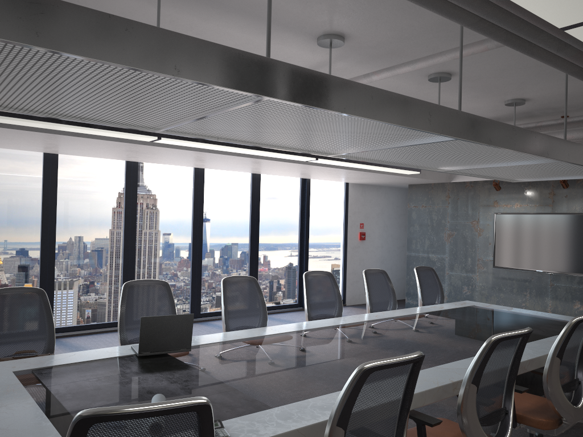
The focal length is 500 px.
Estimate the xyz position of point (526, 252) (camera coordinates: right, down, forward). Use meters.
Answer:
(3.84, 0.55, 8.27)

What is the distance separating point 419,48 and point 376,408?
3585 mm

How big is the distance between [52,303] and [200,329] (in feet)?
7.04

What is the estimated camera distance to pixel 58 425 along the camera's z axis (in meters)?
2.27

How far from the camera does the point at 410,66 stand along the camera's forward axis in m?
4.60

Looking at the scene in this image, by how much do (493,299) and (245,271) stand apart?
4387mm

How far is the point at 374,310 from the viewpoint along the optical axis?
5785mm

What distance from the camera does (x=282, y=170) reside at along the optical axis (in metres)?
8.32

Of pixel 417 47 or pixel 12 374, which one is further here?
pixel 417 47

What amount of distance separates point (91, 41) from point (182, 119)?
1231 mm

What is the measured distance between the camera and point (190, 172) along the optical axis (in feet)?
27.4

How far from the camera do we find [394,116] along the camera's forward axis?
3.03 m

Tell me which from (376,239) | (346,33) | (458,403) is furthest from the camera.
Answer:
(376,239)

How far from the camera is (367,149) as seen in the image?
13.6 ft

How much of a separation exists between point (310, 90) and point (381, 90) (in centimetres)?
55

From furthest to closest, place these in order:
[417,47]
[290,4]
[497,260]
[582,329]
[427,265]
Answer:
[427,265], [497,260], [417,47], [290,4], [582,329]

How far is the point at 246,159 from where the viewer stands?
687 centimetres

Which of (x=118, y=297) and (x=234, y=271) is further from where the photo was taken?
(x=234, y=271)

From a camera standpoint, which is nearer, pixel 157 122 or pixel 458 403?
pixel 458 403

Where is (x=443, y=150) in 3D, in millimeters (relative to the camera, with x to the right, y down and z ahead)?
(1245, -558, 4144)

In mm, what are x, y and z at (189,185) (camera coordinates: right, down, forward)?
(-1687, -550, 8336)

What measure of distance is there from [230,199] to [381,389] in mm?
6898

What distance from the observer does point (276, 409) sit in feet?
8.26
